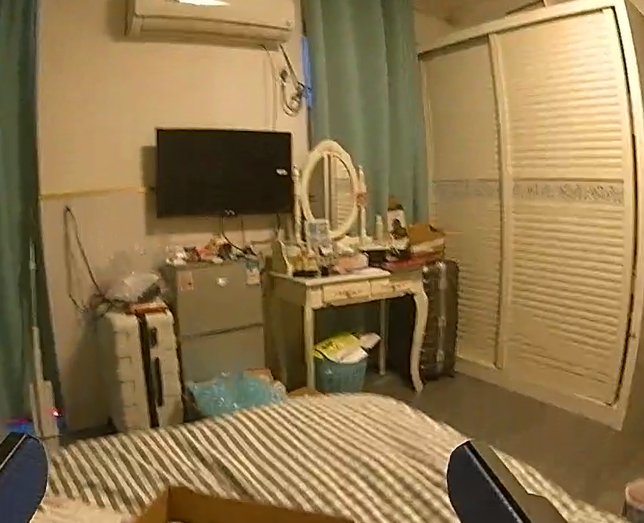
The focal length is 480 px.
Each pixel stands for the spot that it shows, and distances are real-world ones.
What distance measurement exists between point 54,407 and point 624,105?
2994 millimetres

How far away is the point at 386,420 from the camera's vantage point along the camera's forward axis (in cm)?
83.6

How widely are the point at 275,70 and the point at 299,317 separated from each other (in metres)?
1.360

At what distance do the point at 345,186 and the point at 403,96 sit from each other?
29.89 inches

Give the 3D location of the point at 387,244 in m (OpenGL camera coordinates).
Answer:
(0.361, 0.095, -2.617)

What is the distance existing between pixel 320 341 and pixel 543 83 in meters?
1.814

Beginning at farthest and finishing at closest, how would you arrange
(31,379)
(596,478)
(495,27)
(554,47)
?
(495,27) > (554,47) > (31,379) > (596,478)

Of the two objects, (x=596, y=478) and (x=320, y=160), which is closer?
(x=596, y=478)

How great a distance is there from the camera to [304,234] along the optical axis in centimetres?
255.7

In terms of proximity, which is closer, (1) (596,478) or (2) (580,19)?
(1) (596,478)

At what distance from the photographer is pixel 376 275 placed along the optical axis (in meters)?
2.406

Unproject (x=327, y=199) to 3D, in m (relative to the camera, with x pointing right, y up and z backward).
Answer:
(0.031, 0.340, -2.653)

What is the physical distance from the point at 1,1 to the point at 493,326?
316.7cm

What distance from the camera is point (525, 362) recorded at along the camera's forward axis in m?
2.479

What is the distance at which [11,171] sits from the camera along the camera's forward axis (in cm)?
187.6

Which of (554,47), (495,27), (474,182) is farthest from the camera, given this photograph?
(474,182)

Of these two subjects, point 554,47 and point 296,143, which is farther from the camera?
point 296,143

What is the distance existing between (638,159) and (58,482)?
7.864 ft

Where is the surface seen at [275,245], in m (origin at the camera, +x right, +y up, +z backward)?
(-0.239, 0.081, -2.488)

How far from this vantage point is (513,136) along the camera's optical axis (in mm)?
2441

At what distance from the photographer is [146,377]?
185.2 cm

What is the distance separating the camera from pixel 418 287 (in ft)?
8.371

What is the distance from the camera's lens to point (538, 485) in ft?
1.993
